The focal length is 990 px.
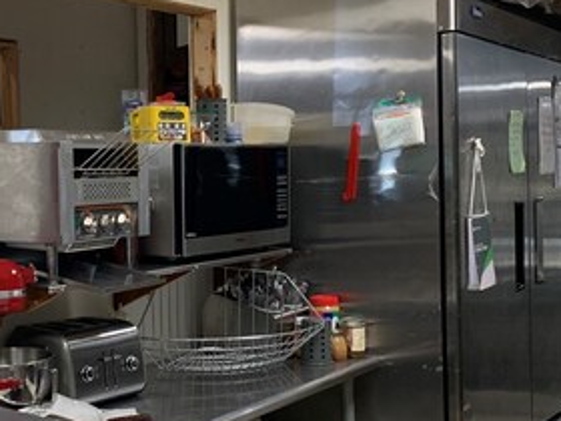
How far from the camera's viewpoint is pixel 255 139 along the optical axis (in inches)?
132

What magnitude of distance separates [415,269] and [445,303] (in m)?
0.15

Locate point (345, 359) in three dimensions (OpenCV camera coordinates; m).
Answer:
(0.22, 0.50, 3.36)

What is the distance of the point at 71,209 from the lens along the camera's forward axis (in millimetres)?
2392

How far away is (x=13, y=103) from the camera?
444 cm

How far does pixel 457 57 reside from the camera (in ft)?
10.6

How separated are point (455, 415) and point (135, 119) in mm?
1423

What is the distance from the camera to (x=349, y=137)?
3.39m

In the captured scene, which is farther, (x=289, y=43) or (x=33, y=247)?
(x=289, y=43)

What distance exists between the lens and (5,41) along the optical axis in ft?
14.3

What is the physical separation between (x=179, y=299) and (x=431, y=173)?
971 mm

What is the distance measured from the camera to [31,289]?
2456mm

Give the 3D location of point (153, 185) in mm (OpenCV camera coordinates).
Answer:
(-367, -72, 2845)

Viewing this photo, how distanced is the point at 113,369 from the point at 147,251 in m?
0.42

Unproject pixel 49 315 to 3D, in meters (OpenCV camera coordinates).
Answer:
(-0.70, 0.32, 2.94)

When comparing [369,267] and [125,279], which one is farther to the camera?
[369,267]

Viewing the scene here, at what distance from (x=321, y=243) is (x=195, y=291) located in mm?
496

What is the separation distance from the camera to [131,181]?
102 inches

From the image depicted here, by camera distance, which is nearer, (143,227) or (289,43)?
(143,227)

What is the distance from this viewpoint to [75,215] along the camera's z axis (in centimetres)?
241

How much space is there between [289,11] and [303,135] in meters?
0.44
